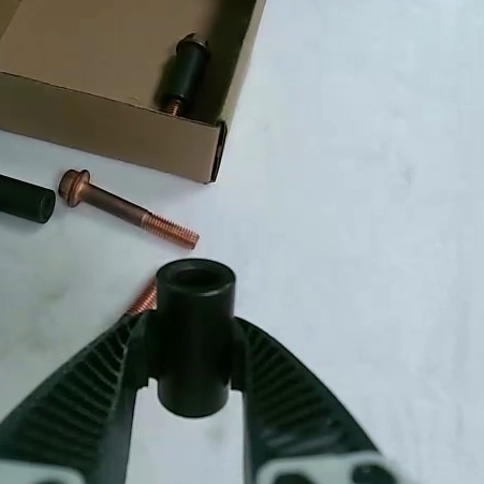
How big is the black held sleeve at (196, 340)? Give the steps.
Real size ≈ 4.4 cm
Opposite edges: (196, 259), (196, 418)
Apparent size = 418 - 259 = 159 px
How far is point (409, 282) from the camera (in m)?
0.254
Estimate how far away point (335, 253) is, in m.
0.257
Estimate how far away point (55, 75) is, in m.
0.281
